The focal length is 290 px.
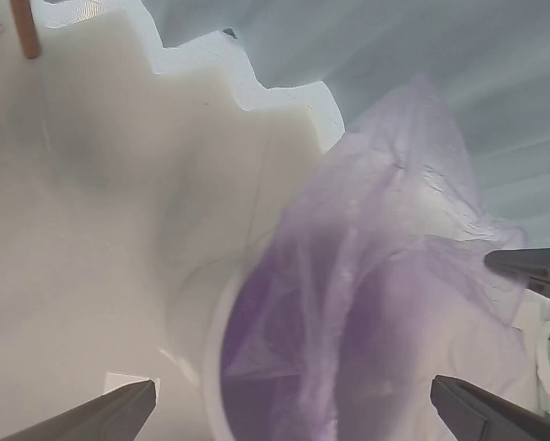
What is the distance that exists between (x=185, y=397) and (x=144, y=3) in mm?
581

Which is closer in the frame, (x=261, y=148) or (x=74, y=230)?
(x=74, y=230)

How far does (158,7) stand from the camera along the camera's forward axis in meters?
0.353

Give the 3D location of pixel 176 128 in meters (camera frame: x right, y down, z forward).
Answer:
(-0.146, -0.137, 0.420)

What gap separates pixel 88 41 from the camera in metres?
0.364

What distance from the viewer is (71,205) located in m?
0.326

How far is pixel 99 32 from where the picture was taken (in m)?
0.375

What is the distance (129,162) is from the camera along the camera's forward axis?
1.229 feet

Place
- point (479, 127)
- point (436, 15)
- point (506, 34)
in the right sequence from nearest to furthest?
point (506, 34)
point (436, 15)
point (479, 127)

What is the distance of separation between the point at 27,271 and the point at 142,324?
0.513 ft

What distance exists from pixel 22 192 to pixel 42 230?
0.055m

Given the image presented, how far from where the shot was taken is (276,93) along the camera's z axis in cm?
53.9

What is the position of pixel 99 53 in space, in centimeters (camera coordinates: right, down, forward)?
(-26.4, -25.3, 37.2)

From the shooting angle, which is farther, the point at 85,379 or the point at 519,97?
the point at 519,97

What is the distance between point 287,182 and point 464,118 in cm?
39.0

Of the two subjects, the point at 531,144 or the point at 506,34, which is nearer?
the point at 506,34

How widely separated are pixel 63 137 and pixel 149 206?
0.490 ft

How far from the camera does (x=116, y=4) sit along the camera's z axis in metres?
0.393

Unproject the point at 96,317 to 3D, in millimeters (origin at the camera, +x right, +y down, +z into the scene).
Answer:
(-220, 116, 318)

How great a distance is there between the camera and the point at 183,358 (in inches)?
14.17

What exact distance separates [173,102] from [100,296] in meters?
0.297

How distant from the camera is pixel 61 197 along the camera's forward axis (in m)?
0.321

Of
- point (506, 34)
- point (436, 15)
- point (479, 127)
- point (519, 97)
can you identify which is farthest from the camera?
point (479, 127)
